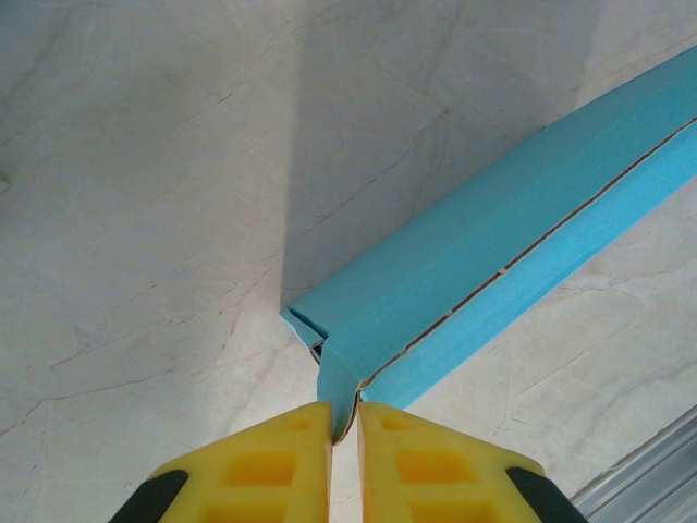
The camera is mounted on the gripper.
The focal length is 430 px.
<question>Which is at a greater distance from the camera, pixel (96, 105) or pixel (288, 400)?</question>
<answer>pixel (288, 400)</answer>
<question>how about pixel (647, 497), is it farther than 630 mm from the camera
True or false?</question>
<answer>False</answer>
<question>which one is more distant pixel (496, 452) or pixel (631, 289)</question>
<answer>pixel (631, 289)</answer>
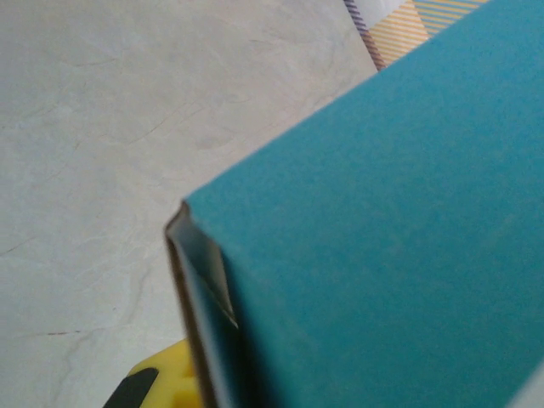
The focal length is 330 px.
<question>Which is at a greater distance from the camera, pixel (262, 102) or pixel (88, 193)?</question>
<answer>pixel (262, 102)</answer>
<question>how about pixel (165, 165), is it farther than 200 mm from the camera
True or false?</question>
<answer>True</answer>
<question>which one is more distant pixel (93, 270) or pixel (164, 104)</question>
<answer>pixel (164, 104)</answer>
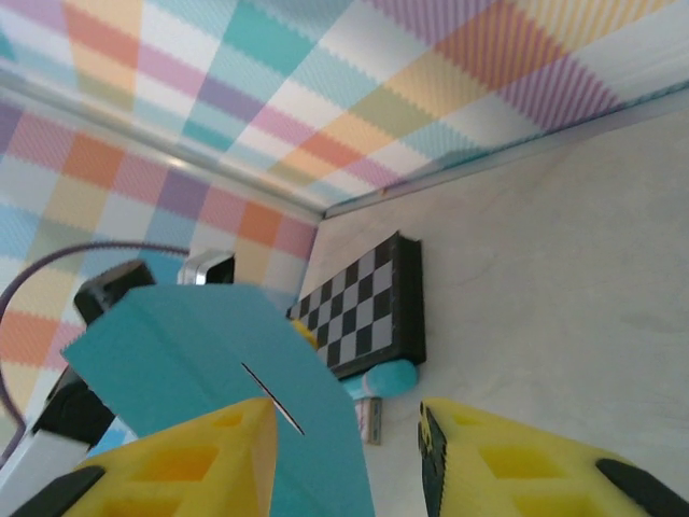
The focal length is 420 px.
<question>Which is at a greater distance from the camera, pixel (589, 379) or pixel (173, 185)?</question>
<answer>pixel (173, 185)</answer>
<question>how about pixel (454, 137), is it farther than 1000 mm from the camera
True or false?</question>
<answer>False</answer>
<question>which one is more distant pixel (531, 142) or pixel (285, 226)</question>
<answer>pixel (285, 226)</answer>
